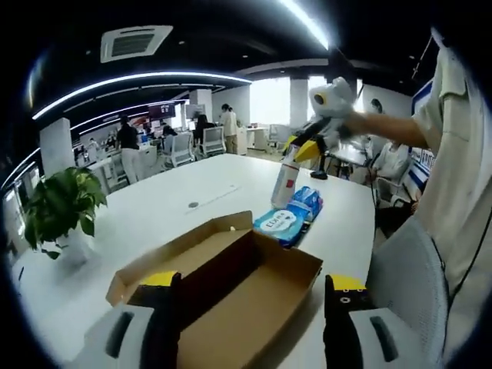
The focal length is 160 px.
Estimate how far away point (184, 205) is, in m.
0.585
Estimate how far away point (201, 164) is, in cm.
108.6
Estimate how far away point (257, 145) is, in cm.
473.1
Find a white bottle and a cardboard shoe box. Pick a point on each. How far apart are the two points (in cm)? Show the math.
White bottle: pixel (284, 188), depth: about 28.8 cm
Cardboard shoe box: pixel (243, 286), depth: about 29.5 cm
Difference in the image plane: about 20.9 cm
Depth difference = 29.5 - 28.8 = 0.7 cm
Straight-line distance = sqrt(difference in the image plane^2 + depth difference^2) = sqrt(20.9^2 + 0.7^2) = 20.9 cm
